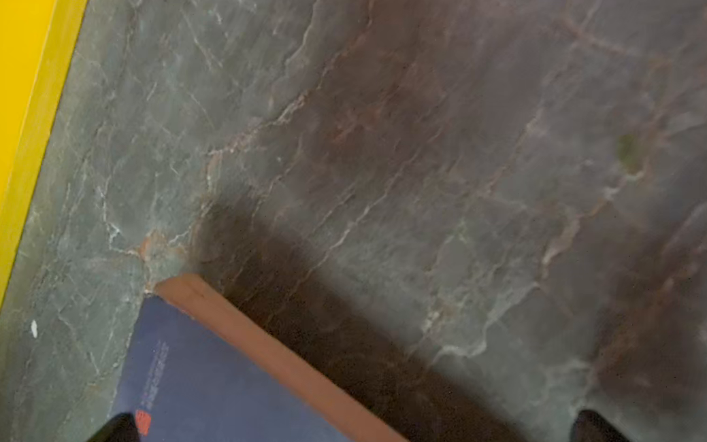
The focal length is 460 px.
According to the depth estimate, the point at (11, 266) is twenty-three centimetres from the camera.
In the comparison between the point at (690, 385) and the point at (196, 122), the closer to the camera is the point at (690, 385).
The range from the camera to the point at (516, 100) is eleven centimetres.
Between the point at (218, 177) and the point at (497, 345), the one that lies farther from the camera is the point at (218, 177).
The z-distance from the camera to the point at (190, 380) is thirteen centimetres.
